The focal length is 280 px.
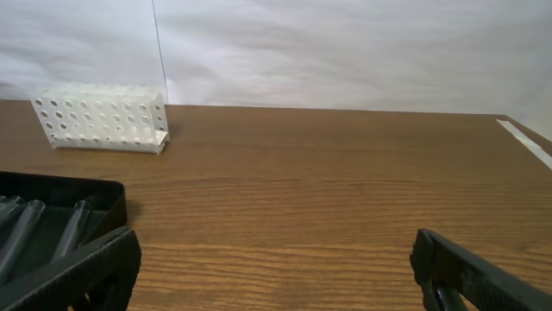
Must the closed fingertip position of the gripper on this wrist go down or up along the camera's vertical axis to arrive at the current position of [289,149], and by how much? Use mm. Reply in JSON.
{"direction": "up", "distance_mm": 46}

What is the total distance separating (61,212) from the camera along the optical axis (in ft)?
1.105

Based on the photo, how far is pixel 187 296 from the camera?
257 millimetres

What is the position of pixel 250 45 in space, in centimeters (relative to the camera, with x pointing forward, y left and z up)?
(56.5, 4.8, 22.6)

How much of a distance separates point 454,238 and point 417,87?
1.284ft

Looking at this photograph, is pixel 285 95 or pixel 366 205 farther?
pixel 285 95

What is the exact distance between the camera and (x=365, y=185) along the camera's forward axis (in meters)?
0.410

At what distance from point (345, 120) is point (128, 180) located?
0.420 m

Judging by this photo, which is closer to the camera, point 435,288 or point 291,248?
point 435,288

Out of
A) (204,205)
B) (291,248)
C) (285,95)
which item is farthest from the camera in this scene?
(285,95)

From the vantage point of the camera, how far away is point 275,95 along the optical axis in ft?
2.040

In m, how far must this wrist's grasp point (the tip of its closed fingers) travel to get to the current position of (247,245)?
0.222

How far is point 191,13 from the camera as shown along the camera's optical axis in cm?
53.3

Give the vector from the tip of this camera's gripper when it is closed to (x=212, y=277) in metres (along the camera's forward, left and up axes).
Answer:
(0.175, 0.061, -0.086)

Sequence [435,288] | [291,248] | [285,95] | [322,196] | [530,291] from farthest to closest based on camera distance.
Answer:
[285,95] > [322,196] > [291,248] > [435,288] > [530,291]

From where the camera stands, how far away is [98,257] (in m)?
0.079

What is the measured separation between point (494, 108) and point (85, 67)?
0.905 m

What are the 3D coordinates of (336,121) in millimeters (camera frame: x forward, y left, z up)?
(587, -129, 76)

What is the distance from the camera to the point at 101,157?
443 millimetres

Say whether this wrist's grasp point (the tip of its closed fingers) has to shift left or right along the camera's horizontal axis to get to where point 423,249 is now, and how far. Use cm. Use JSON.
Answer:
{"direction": "right", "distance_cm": 4.8}

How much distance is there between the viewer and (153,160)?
44.1 cm

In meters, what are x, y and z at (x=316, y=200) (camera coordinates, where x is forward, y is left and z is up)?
(0.378, -0.057, -0.057)

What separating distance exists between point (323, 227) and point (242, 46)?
0.402m

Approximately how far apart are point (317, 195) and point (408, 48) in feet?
1.293

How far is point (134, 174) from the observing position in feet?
1.342

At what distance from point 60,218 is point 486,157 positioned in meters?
0.646

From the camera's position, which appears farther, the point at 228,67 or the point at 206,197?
the point at 228,67
